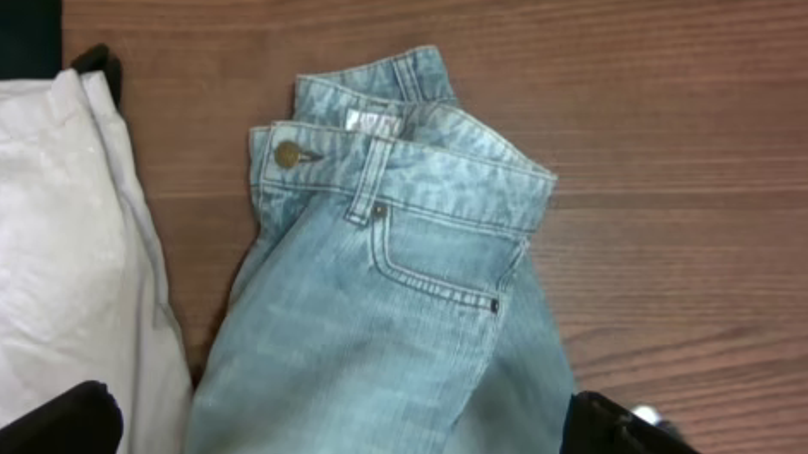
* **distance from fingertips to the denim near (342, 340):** 8.4 in
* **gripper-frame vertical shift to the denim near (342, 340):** 4.9 in down
